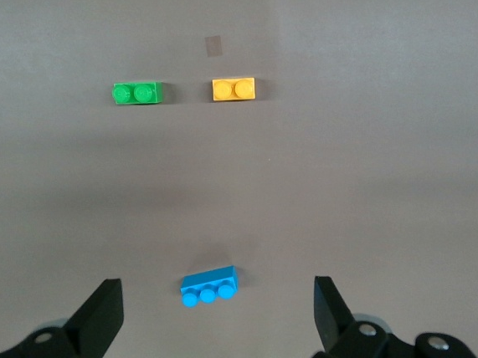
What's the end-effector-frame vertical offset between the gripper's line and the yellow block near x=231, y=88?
Estimate: 14.0cm up.
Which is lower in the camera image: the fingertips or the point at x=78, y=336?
The point at x=78, y=336 is lower in the camera image.
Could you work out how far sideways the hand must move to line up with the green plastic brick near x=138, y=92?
About 13.9cm to the left.
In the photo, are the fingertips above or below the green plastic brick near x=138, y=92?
In the photo, the fingertips are below the green plastic brick near x=138, y=92.
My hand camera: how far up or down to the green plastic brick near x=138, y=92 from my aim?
13.5cm up.
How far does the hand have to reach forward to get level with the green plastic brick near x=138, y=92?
Approx. 32.2cm.
